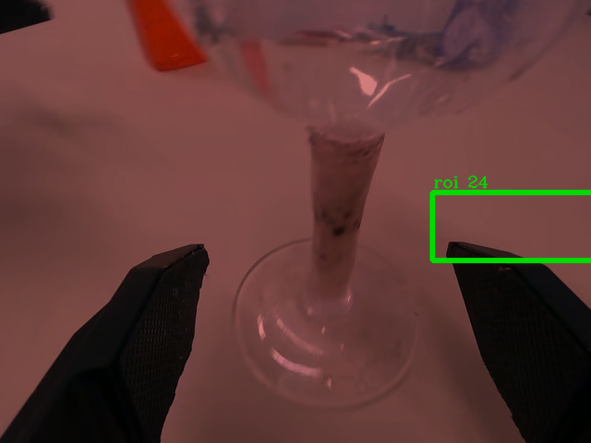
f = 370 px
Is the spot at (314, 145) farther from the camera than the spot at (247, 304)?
No.
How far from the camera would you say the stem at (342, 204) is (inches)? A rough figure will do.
3
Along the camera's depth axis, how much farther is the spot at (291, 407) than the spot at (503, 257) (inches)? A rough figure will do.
1
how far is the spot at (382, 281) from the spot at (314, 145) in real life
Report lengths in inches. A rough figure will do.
3
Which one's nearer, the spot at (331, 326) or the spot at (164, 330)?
spot at (164, 330)
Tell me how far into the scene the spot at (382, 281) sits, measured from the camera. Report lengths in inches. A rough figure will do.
6
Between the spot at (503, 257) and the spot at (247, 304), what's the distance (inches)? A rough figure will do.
3
